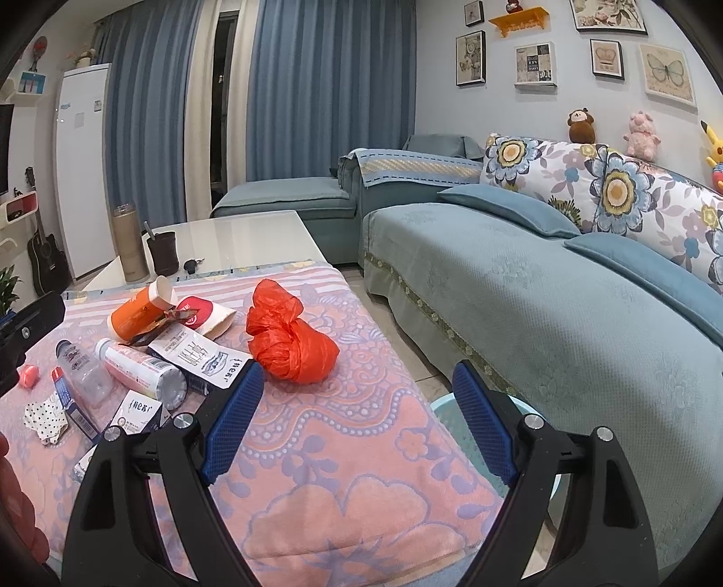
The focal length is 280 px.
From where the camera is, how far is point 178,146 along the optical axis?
1.67m

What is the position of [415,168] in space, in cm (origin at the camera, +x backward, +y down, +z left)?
(-119.1, -58.0, -25.4)

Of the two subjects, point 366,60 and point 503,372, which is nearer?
point 503,372

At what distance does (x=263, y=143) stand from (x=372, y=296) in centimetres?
166.0

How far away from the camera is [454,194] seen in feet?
3.73

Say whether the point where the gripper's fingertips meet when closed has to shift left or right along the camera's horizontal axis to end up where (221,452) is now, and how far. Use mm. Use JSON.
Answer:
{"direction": "left", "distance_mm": 43}

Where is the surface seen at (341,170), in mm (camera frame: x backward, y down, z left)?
(-1454, -690, 110)

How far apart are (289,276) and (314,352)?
29.2cm

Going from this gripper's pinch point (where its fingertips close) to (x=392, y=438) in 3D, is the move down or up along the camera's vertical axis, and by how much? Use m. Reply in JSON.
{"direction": "down", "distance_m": 0.098}

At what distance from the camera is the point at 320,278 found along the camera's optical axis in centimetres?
52.6

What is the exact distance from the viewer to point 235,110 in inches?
68.97

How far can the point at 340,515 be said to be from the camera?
0.16 metres

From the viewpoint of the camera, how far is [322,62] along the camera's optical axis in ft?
5.76

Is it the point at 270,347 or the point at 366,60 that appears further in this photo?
the point at 366,60

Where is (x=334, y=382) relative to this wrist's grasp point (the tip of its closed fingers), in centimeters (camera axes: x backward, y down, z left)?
(-16.6, 6.2, 3.0)

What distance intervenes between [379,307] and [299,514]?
1068 millimetres

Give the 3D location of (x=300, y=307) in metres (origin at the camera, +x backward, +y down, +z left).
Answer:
(-0.315, 0.017, 0.069)

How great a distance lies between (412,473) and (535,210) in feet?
3.13

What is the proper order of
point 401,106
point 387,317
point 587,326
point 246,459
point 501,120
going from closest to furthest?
point 246,459, point 587,326, point 387,317, point 501,120, point 401,106

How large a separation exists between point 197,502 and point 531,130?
1780 mm

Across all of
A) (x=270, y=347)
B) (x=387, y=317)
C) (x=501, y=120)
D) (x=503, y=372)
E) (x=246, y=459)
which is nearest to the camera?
(x=246, y=459)

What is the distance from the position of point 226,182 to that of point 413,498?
8.026 feet

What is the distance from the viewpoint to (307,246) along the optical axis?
73.7 cm

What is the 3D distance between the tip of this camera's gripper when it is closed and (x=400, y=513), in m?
0.14

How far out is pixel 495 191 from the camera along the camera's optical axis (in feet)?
3.28

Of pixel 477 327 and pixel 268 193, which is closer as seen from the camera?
pixel 477 327

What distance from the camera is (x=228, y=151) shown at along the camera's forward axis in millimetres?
1894
